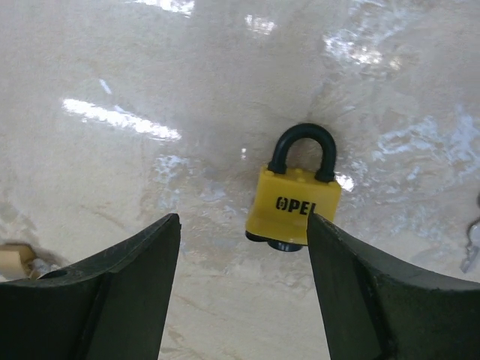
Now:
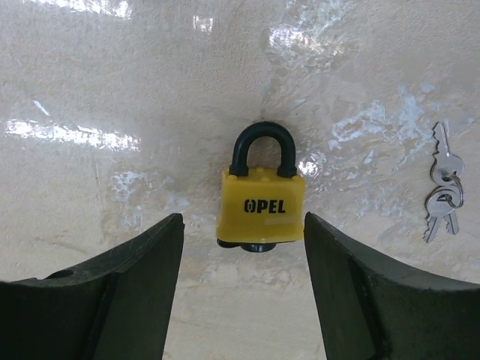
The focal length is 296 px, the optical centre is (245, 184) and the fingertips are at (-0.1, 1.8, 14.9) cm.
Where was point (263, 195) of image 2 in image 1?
[297, 195]
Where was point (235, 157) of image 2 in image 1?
[276, 155]
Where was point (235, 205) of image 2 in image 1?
[268, 201]
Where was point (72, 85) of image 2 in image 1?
[135, 68]
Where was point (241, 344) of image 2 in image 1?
[253, 341]
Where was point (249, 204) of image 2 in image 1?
[282, 202]
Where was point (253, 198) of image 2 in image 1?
[286, 196]
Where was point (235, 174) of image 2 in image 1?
[272, 170]
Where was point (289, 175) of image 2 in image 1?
[326, 180]
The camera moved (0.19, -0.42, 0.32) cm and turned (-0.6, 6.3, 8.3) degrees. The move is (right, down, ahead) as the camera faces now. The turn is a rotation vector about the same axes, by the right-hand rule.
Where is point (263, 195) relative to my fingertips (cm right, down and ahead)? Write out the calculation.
Same point in image 1: (297, 195)
Lens distortion: small
With the camera's turn undone = (297, 195) rotated by (0.6, -6.3, -8.3) degrees = (265, 187)
Shift in y = 187 - 195 = -8 px, too small to triangulate
Estimated depth: about 15.0 cm
Right of the camera = (x - centre x) * depth / focal length = (263 - 245) * 15.0 / 296 = 0.9 cm
Down from the camera = (y - centre y) * depth / focal length = (195 - 184) * 15.0 / 296 = 0.6 cm
From the fingertips = (right, down, depth) - fingertips = (0.9, 0.6, 15.0) - (-0.1, 1.8, 14.9) = (1.0, -1.2, 0.1) cm
If I closed now, would that point be between the fingertips? maybe
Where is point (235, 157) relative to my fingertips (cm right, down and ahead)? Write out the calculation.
Same point in image 1: (276, 155)
Lens distortion: small
With the camera's turn undone = (276, 155) rotated by (0.6, -6.3, -8.3) degrees = (239, 150)
Shift in y = 150 - 157 = -7 px, too small to triangulate
Estimated depth: about 15.3 cm
Right of the camera = (x - centre x) * depth / focal length = (235 - 245) * 15.3 / 296 = -0.5 cm
Down from the camera = (y - centre y) * depth / focal length = (157 - 184) * 15.3 / 296 = -1.4 cm
From the fingertips = (right, down, depth) - fingertips = (-0.5, -1.4, 15.3) - (-0.1, 1.8, 14.9) = (-0.4, -3.2, 0.4) cm
If I closed now, would that point be between the fingertips? no
